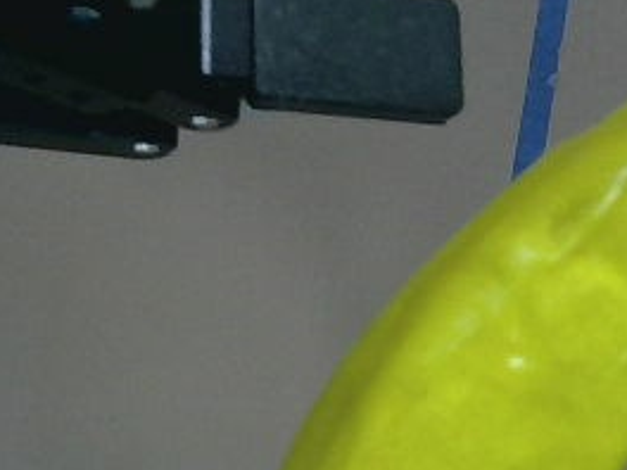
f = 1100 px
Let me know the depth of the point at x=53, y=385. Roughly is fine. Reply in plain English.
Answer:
Somewhere near 45 centimeters.
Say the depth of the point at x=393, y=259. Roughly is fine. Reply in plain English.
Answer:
The point at x=393, y=259 sits about 41 centimeters away.
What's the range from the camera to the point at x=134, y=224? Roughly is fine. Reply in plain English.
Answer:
Maybe 45 centimeters.
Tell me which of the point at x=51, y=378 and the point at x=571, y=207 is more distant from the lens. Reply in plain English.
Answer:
The point at x=51, y=378 is the farther one.
